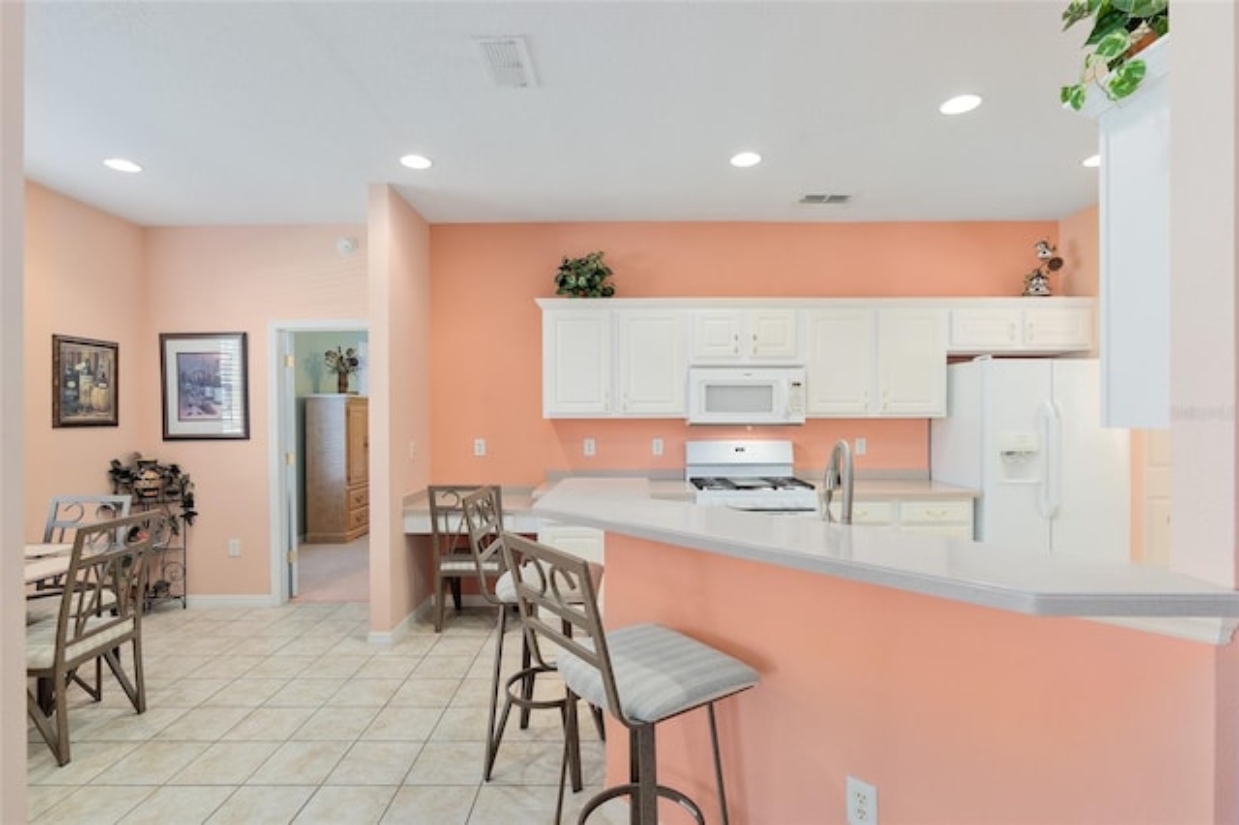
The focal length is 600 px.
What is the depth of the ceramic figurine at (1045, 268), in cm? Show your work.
Endpoints: (1048, 240), (1031, 297)
Physical size ≈ 40.1 cm
Size in pixels = √((1048 − 1031)² + (297 − 240)²) = 59 px
Distance from the camera = focal length × physical size / size in pixels = 600 × 40.1 / 59 = 407.8 cm
